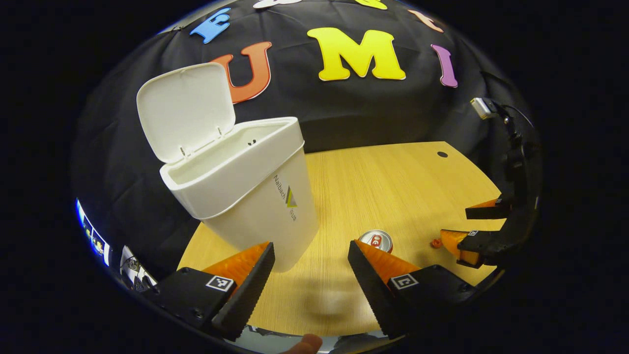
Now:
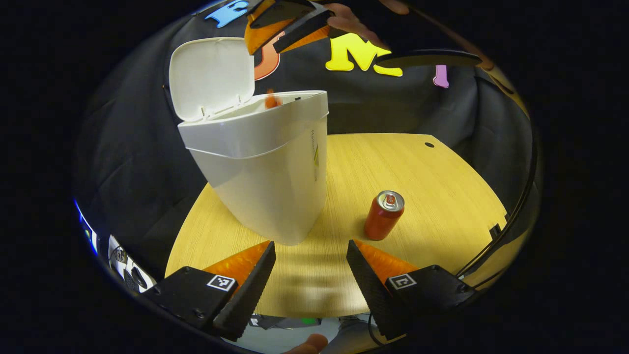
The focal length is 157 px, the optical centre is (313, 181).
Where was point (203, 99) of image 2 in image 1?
[180, 138]
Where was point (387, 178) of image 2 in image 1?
[389, 200]
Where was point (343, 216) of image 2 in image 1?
[336, 244]
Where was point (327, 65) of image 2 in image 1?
[320, 75]
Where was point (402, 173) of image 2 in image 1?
[408, 192]
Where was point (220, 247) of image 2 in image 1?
hidden
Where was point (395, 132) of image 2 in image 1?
[404, 143]
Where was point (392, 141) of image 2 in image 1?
[400, 154]
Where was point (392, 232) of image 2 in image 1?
hidden
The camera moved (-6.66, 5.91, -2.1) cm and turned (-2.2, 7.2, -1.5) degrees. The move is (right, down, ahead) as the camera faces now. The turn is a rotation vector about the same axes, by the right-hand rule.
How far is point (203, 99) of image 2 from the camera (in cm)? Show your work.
In image 1: (180, 138)
Lens distortion: too large to triangulate
Depth ≈ 18.5 cm
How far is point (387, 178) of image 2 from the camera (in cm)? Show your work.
In image 1: (389, 200)
Lens distortion: too large to triangulate
Depth ≈ 44.1 cm
